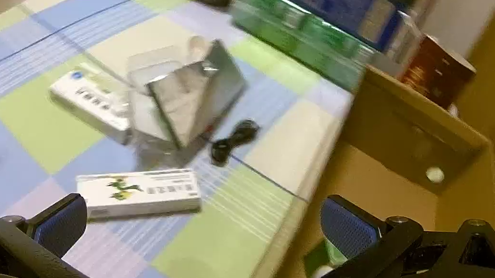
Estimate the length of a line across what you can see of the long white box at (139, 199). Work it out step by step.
Real size ≈ 4.7 cm
Edges: (137, 172), (141, 217)
Apparent size = √((141 - 137)² + (217 - 172)²) = 45 px
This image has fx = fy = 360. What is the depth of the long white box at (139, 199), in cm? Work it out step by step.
Depth = focal length × real size / apparent size = 360 × 4.7 / 45 = 37.6 cm
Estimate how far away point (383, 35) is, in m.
0.491
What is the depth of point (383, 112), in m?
0.428
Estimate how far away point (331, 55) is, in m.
0.557
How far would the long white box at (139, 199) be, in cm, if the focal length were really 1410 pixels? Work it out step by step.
Depth = focal length × real size / apparent size = 1410 × 4.7 / 45 = 147.3 cm
